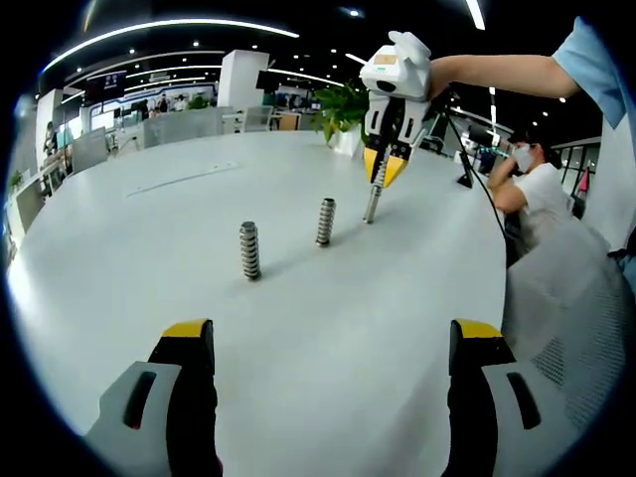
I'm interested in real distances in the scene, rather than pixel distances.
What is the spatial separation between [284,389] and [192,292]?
0.382 feet

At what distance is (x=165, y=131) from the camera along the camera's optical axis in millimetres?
698

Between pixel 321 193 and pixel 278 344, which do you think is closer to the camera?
pixel 278 344

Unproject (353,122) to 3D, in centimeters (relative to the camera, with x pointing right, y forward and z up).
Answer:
(8.7, 62.2, 35.8)

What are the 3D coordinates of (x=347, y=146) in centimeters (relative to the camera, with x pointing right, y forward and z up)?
(7.4, 70.6, 30.4)

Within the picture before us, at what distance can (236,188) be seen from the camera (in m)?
0.353

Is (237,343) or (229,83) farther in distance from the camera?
(229,83)

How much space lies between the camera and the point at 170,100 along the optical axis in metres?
3.543

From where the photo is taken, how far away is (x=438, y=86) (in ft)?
0.634

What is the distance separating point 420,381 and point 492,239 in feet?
1.204

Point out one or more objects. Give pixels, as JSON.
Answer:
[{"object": "bare forearm", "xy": [497, 73]}]

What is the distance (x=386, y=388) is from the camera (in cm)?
11.5

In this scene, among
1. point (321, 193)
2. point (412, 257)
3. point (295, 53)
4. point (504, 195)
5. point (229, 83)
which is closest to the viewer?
point (412, 257)

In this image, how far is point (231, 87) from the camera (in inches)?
143.77

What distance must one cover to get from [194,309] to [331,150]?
0.725 meters

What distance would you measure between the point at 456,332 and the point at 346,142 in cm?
71.9

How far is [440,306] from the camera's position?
7.33 inches

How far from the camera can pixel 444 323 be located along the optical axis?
16.7 cm
